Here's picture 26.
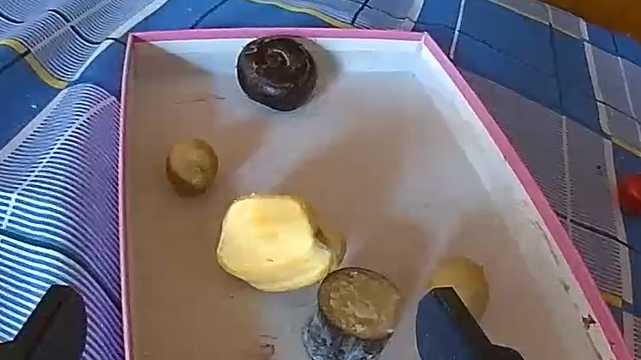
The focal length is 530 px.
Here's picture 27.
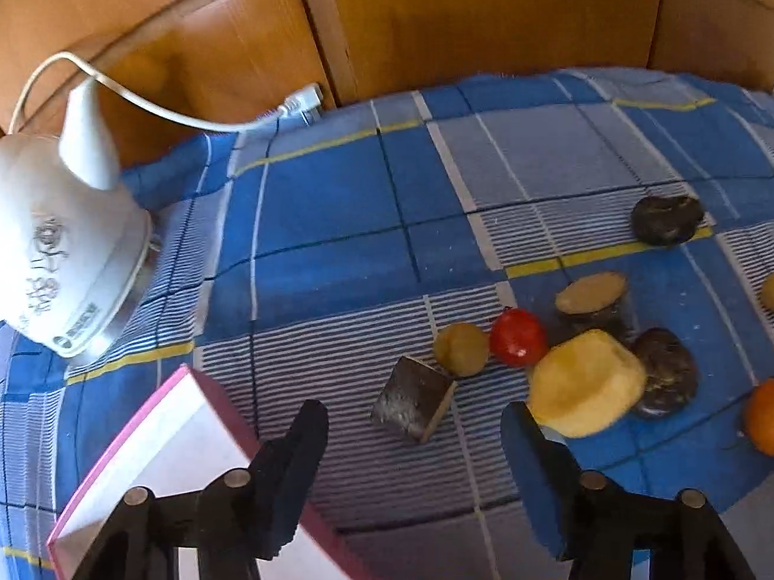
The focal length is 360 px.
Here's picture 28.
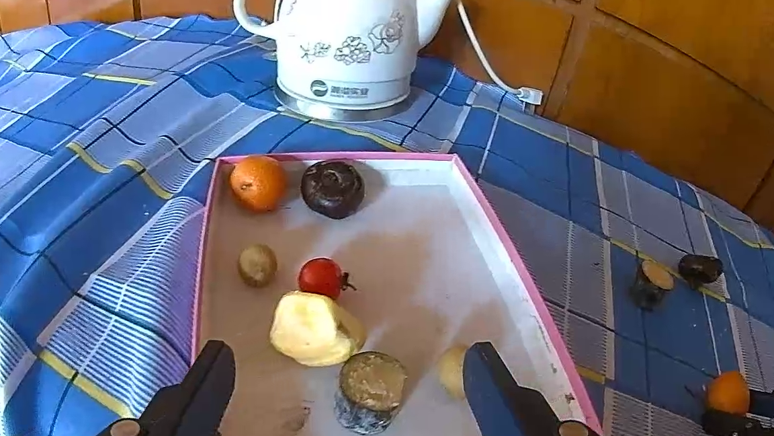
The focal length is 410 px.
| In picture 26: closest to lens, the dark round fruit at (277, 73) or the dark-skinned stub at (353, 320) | dark-skinned stub |
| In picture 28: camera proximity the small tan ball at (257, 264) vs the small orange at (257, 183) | small tan ball |
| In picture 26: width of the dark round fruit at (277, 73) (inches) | 1.8 |
